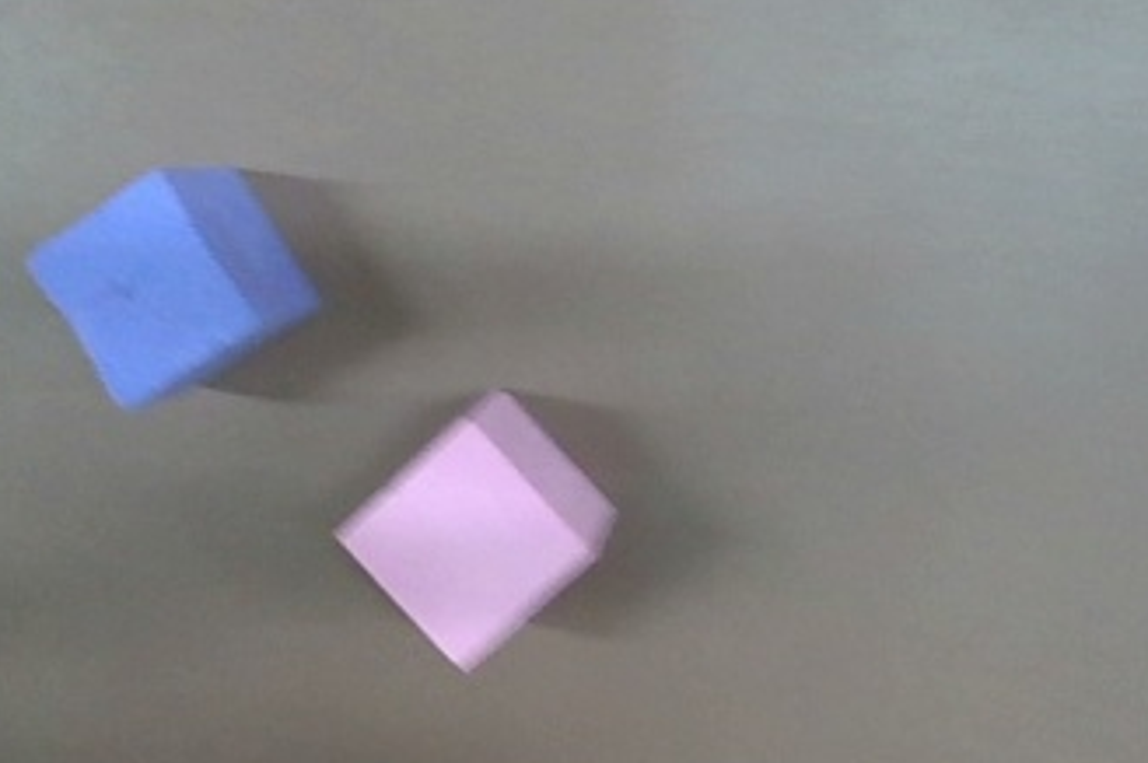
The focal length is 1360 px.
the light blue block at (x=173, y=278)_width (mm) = 74
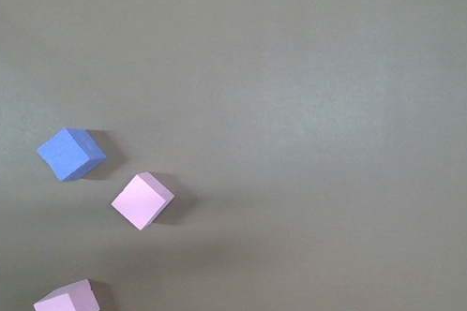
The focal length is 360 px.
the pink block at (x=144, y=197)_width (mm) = 64
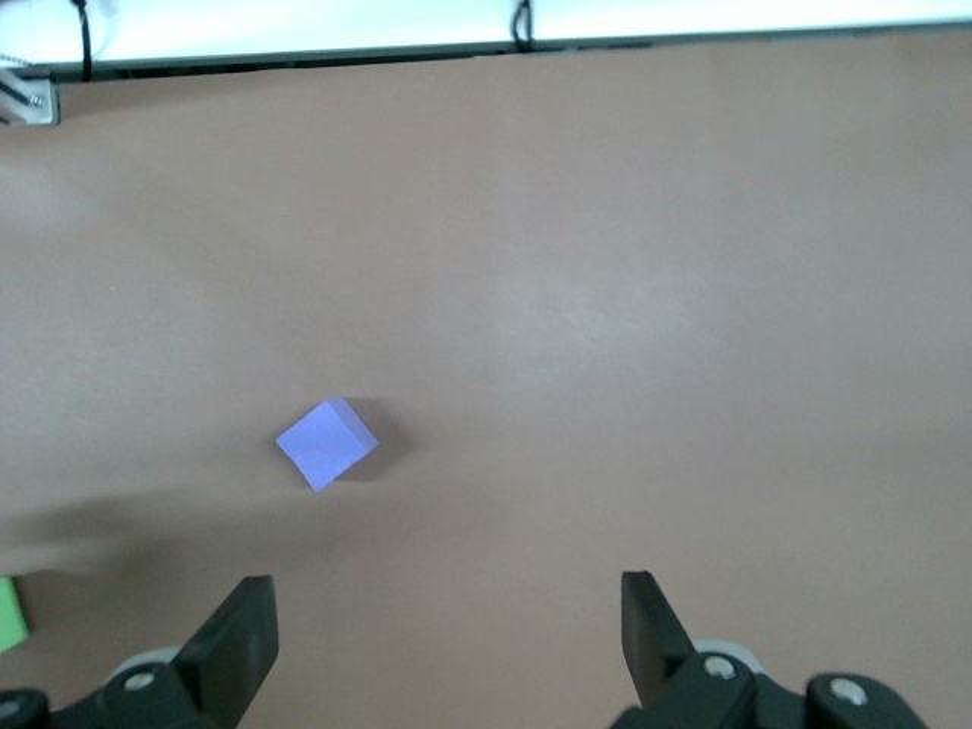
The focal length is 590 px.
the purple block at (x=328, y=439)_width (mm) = 66
